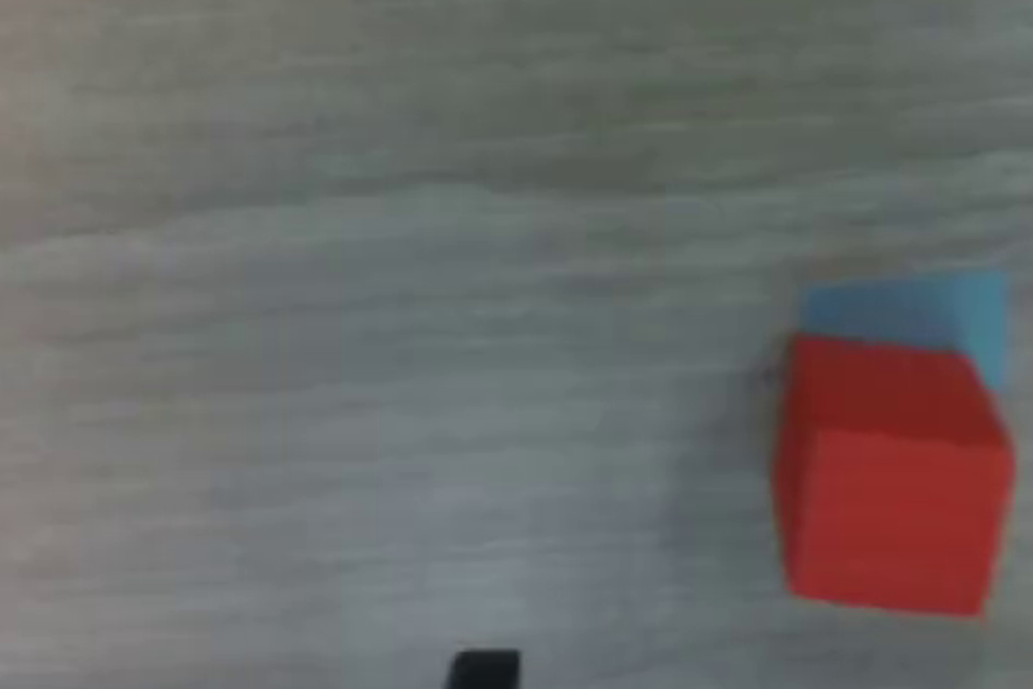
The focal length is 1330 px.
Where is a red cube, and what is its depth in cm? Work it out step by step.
Location: (894, 473)
Opposite edges: (876, 604), (911, 349)
Span in pixels = √((911 − 876)² + (604 − 349)²) = 257 px
Actual span ≈ 3.4 cm
Distance from the camera = focal length × actual span / span in pixels = 1330 × 3.4 / 257 = 17.6 cm
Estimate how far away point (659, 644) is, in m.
0.205
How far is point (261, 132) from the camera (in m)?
0.175
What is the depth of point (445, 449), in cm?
19.3
